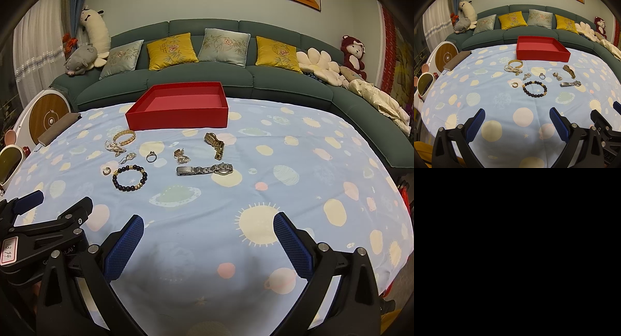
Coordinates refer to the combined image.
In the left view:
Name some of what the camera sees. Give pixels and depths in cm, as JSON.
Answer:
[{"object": "steel link watch", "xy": [205, 169], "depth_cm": 25.9}]

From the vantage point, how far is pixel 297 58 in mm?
1055

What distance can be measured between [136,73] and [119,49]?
1.702ft

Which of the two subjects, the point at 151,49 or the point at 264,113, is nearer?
the point at 264,113

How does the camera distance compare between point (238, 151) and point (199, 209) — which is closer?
point (199, 209)

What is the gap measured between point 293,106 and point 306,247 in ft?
1.770

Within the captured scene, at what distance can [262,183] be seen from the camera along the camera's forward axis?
9.27 inches

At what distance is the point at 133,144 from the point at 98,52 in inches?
69.41

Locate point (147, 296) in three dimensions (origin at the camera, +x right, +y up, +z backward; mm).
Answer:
(-65, -140, -121)

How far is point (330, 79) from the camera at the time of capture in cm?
92.5

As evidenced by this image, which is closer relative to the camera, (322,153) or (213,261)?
(213,261)

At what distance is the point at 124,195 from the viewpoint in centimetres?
22.1

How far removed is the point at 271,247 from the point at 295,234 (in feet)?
0.358

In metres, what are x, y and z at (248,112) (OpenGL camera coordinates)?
(0.117, 0.157, -0.419)

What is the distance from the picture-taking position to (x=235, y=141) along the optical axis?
319mm

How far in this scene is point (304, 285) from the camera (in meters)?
0.120

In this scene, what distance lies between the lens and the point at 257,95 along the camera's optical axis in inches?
37.29

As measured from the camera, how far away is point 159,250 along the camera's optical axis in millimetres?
164
